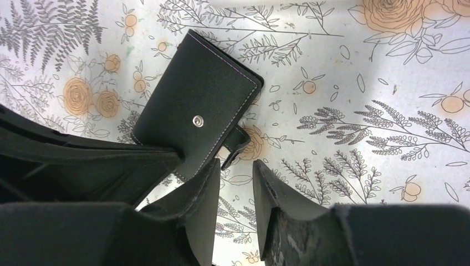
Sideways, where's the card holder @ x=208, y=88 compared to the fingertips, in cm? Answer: Left: 2.1 cm
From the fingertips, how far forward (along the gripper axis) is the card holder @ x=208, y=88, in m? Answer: 0.061 m
